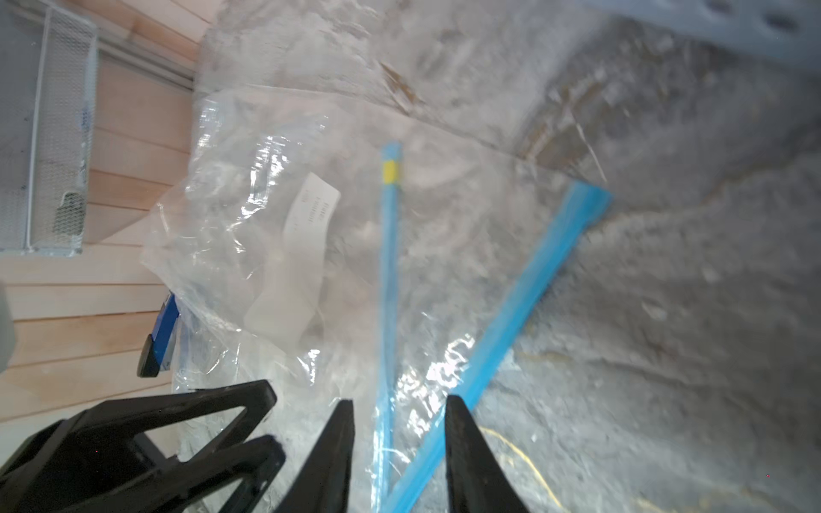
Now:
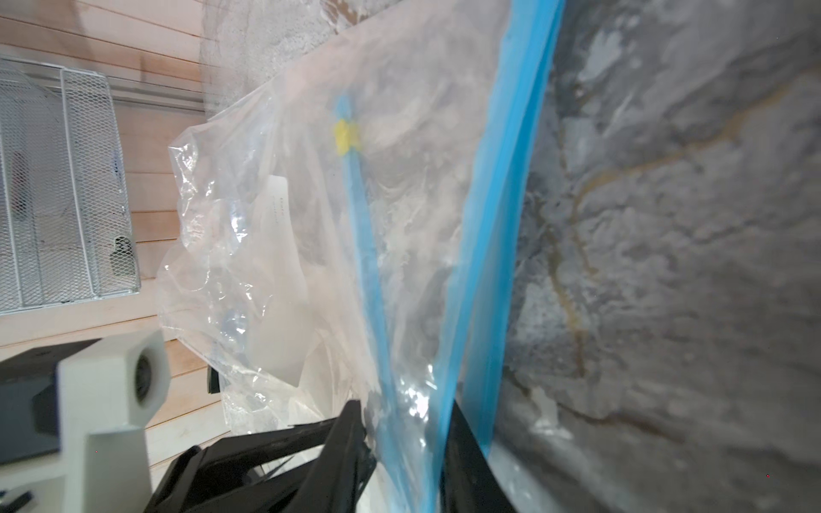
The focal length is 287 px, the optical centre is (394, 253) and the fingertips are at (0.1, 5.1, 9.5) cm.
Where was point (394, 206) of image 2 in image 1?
[421, 226]
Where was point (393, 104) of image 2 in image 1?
[433, 162]
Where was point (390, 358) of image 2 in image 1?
[396, 333]
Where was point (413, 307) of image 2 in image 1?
[426, 296]
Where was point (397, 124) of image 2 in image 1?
[434, 176]
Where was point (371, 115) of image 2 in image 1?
[414, 163]
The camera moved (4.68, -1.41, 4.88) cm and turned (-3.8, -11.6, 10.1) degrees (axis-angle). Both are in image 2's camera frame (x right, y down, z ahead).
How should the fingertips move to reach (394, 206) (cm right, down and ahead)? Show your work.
Match in image 1: (421, 226)
Lens distortion: small
With the camera's turn undone = (421, 226) rotated by (3.8, 11.6, -10.1) degrees = (475, 195)
Parallax in x = 475 - 394 = 81 px
Pixels from centre = 475 - 394 = 81 px
Depth = (focal length * move right - pixels from centre * move ahead) / parallax = (287 * 4.68 - 81 * 4.88) / 81 = (1343.16 - 395.28) / 81 = 947.88 / 81 = 11.7 cm
Right of the camera = (x - centre x) * depth / focal length = (394 - 394) * 11.7 / 287 = 0.0 cm
Down from the camera = (y - centre y) * depth / focal length = (206 - 253) * 11.7 / 287 = -1.9 cm
From the fingertips = (right, down, depth) - fingertips = (0.0, -1.9, 11.7) - (0.1, 5.1, 9.5) = (-0.1, -7.0, 2.2) cm
Between the fingers? no
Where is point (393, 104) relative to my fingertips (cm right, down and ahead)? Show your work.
Match in image 1: (433, 162)
Lens distortion: small
With the camera's turn undone = (433, 162) rotated by (3.8, 11.6, -10.1) degrees = (476, 125)
Parallax in x = 476 - 393 = 83 px
Pixels from centre = 476 - 394 = 82 px
Depth = (focal length * move right - pixels from centre * move ahead) / parallax = (287 * 4.68 - 82 * 4.88) / 83 = (1343.16 - 400.16) / 83 = 943 / 83 = 11.4 cm
Right of the camera ≈ 0.0 cm
Down from the camera ≈ -5.5 cm
From the fingertips = (right, down, depth) - fingertips = (0.0, -5.5, 11.4) - (0.1, 5.1, 9.5) = (-0.1, -10.6, 1.9) cm
Between the fingers? no
